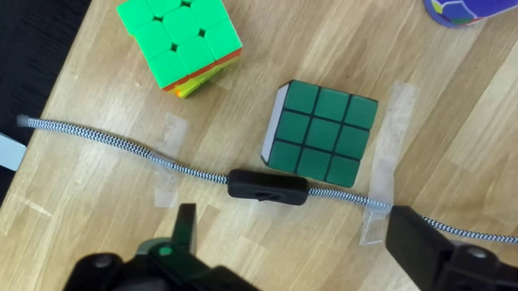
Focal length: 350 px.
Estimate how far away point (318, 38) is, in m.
0.256
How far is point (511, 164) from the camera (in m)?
0.269
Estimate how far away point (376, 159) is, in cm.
27.1
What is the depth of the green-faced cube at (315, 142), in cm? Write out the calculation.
Real size ≈ 5.4 cm
Endpoints: (307, 176), (330, 89)
Size in the image = √((330 − 307)² + (176 − 89)²) = 90 px
Distance = focal length × real size / size in the image = 350 × 5.4 / 90 = 21.0 cm
